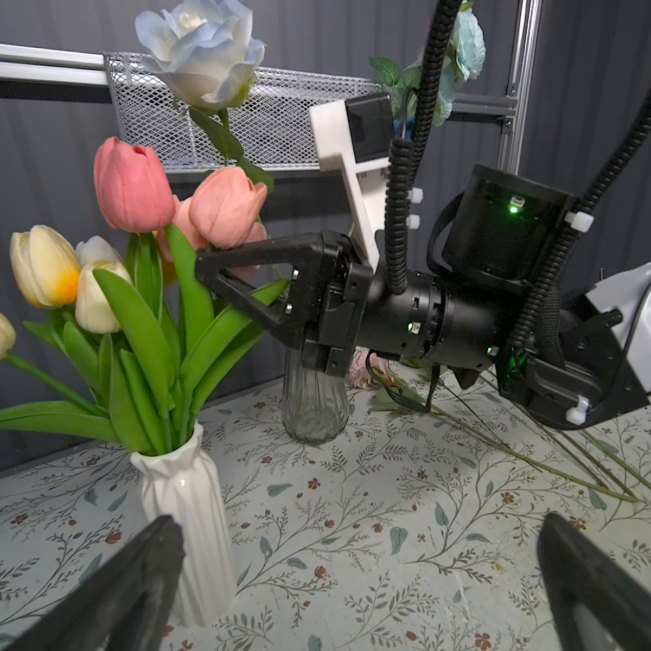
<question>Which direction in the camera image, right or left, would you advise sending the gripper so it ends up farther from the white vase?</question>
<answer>Right.</answer>
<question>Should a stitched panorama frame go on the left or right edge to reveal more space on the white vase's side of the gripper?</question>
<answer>Left.</answer>
